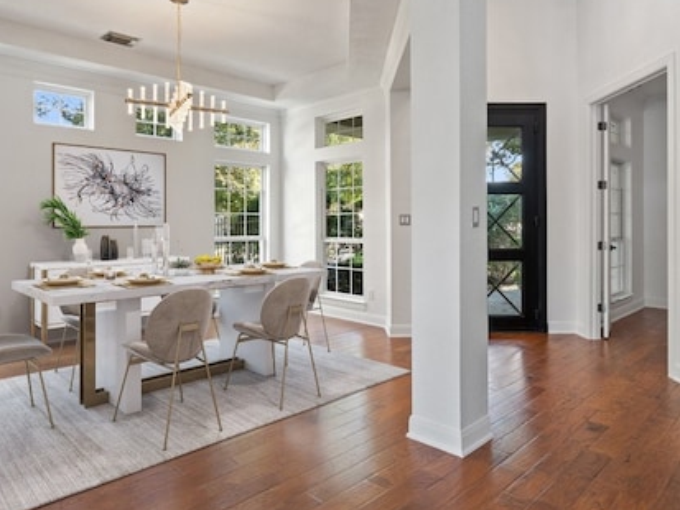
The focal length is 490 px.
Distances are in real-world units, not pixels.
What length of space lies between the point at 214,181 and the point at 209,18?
2.39 meters

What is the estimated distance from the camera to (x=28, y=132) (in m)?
4.80

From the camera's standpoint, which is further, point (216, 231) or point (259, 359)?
point (216, 231)

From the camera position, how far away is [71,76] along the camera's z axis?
5.02 meters

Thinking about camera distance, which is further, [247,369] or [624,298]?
[624,298]

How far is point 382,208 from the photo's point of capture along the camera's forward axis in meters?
5.78

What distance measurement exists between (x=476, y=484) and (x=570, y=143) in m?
3.83

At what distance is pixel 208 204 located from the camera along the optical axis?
626 cm

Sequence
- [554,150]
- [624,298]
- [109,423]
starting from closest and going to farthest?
[109,423] < [554,150] < [624,298]

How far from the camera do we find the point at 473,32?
251cm

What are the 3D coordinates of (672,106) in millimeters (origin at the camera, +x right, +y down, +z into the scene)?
(2425, -1092, 3478)

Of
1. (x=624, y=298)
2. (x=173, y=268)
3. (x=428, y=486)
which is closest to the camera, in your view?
(x=428, y=486)

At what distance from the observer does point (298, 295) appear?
3252mm

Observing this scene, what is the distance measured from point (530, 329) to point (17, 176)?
17.7 ft

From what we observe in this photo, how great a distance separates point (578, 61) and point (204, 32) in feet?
12.3

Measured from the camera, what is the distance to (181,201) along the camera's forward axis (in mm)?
6003

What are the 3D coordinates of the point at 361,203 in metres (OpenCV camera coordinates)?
(0.27, -0.67, 6.12)

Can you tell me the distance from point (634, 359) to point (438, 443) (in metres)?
2.50

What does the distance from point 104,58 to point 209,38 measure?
1147 mm

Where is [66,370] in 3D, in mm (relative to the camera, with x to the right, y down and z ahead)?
(-2192, 920, 3980)

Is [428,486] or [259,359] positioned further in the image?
[259,359]

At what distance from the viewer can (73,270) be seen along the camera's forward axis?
374 centimetres

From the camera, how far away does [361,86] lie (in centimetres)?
574
